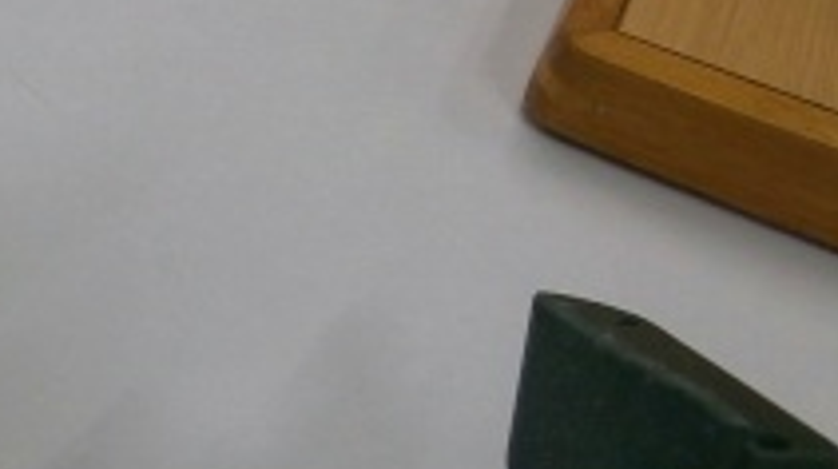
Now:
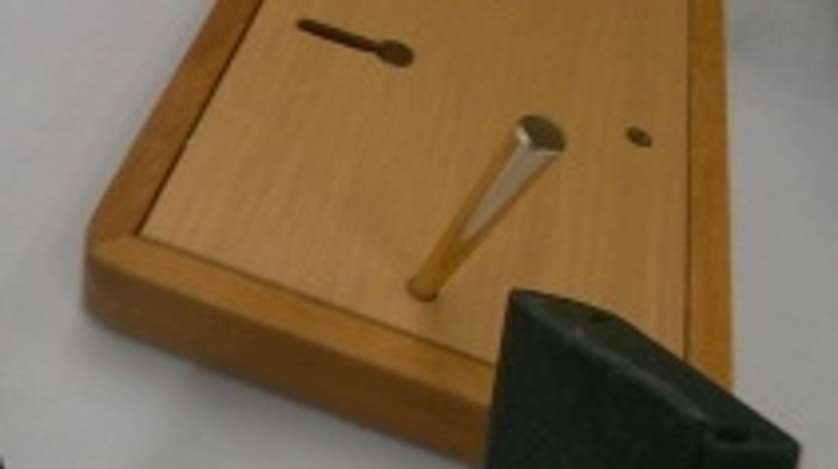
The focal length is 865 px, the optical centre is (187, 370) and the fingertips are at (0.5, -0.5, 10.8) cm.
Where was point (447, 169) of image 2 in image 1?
out of view
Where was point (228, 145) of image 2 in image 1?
out of view
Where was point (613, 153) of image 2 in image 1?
out of view
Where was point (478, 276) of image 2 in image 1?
out of view
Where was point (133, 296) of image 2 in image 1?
[606, 93]
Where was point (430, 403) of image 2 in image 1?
out of view
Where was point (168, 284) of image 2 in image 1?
[657, 77]
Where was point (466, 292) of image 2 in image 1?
out of view
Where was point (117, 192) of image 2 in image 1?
out of view
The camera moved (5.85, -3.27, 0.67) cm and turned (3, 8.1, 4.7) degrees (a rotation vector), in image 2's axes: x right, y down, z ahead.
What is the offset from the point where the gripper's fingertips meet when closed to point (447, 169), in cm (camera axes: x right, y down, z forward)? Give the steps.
Match in image 1: out of view, so can't triangulate
Estimated depth ≈ 17.9 cm
Right of the camera = (x − centre x) × depth / focal length = (447 − 187) × 17.9 / 865 = 5.4 cm
Down from the camera = (y − centre y) × depth / focal length = (169 − 370) × 17.9 / 865 = -4.2 cm
Offset = (right, down, depth) − fingertips = (5.4, -4.2, 17.9) − (0.5, -0.5, 10.8) = (4.9, -3.7, 7.1) cm
Would closing now pinch that exact spot? no
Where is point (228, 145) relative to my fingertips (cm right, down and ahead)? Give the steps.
Match in image 1: out of view, so can't triangulate
Estimated depth ≈ 17.4 cm
Right of the camera = (x − centre x) × depth / focal length = (228 − 187) × 17.4 / 865 = 0.8 cm
Down from the camera = (y − centre y) × depth / focal length = (145 − 370) × 17.4 / 865 = -4.5 cm
Offset = (right, down, depth) − fingertips = (0.8, -4.5, 17.4) − (0.5, -0.5, 10.8) = (0.3, -4.0, 6.6) cm
Would closing now pinch that exact spot? no
